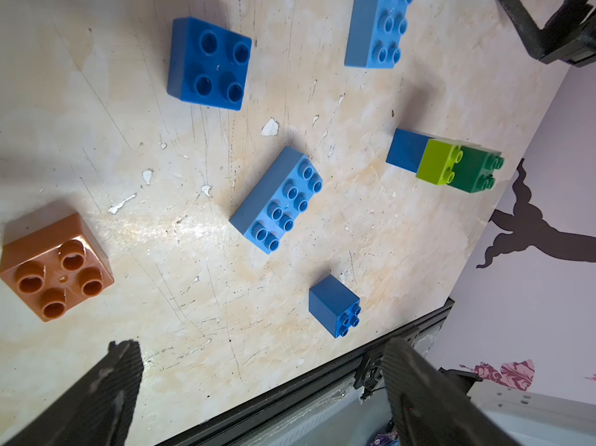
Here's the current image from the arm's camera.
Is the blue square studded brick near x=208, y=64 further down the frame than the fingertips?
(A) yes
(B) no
B

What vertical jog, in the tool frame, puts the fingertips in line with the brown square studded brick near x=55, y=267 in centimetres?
1.1 cm up

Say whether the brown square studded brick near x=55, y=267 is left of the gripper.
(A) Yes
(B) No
A

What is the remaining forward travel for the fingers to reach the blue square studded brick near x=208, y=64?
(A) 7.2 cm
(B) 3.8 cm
A

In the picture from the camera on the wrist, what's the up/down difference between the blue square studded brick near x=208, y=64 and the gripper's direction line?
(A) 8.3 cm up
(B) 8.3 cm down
A

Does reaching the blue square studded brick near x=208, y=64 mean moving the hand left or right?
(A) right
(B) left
B

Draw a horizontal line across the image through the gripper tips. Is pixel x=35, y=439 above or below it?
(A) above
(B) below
B

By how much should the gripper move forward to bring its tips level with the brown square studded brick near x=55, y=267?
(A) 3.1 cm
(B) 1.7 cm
A

